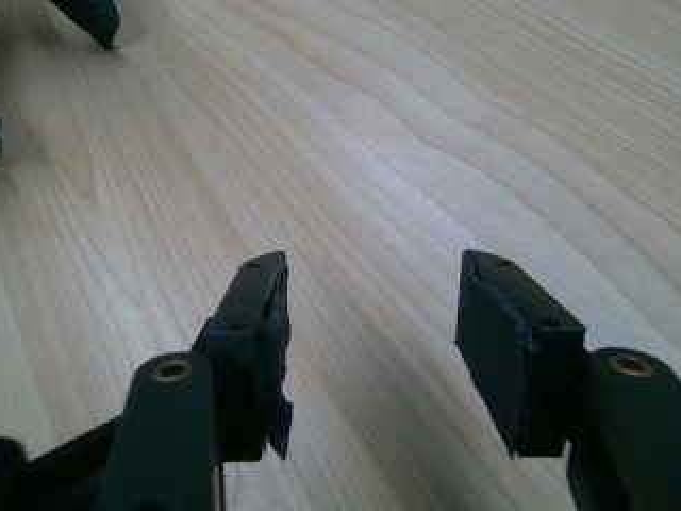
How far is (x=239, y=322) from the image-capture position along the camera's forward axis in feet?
0.24

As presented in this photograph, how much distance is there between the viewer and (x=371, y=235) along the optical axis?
143mm

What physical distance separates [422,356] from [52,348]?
113 millimetres

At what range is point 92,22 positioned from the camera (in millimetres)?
196

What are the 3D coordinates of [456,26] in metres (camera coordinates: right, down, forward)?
(0.045, -0.089, 0.180)

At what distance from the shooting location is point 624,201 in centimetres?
13.7

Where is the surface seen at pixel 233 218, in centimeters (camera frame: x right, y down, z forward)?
(-3.6, -1.2, 15.2)

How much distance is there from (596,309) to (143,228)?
14.1cm

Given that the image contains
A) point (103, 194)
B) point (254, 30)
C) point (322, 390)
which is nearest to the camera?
point (322, 390)

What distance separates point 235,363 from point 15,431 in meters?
0.10

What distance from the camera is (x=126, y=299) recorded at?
14.4cm

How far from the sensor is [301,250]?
14.4 cm

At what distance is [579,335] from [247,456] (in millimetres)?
54

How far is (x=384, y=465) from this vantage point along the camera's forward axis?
113 mm

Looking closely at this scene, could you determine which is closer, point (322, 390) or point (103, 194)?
point (322, 390)

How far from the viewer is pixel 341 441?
11.7 centimetres

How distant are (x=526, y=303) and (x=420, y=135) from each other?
96mm

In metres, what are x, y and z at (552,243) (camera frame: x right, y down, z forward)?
(0.061, -0.003, 0.134)

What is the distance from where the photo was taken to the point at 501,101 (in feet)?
0.53

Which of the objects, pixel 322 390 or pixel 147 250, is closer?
pixel 322 390

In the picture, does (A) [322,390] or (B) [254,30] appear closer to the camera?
(A) [322,390]

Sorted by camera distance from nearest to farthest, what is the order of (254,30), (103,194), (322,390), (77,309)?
(322,390)
(77,309)
(103,194)
(254,30)
